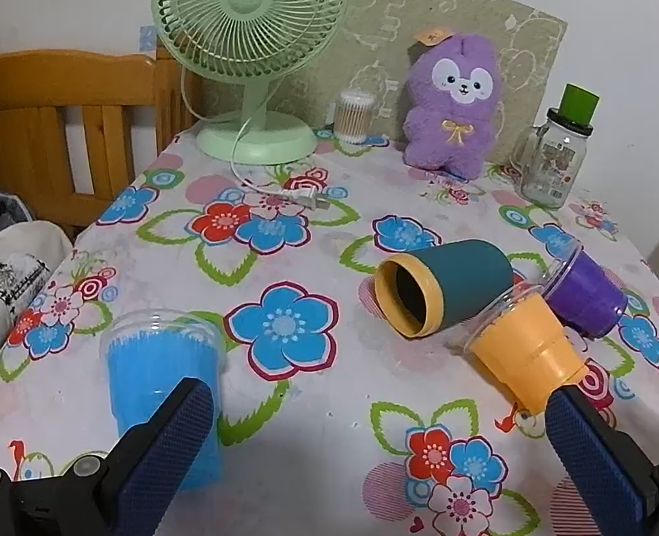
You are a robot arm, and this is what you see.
From this vantage point, how far off is the purple cup at (585, 293)? Roughly is fine. Don't use digits.
thirty centimetres
in the picture how much farther away the wooden chair at (60, 119) is than the floral tablecloth at (308, 464)
Roughly is fine. Don't use digits.
forty centimetres
The teal cup at (442, 286) vs the orange cup at (527, 353): how much deeper into the scene is the first? Roughly is fine. Don't use digits.
four centimetres
Quick sanity check: the purple plush at (455, 102) more than 70 centimetres out from the camera? True or false?
false
